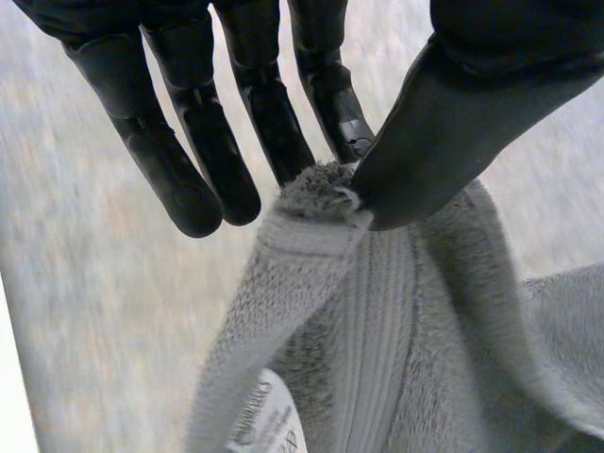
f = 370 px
Tell me the depth offset from point (216, 135) to point (26, 253). Give it in cm. Number only. 42.0
Tell me the depth offset from point (22, 208) to point (525, 186). Give it in cm. Number only. 18.1
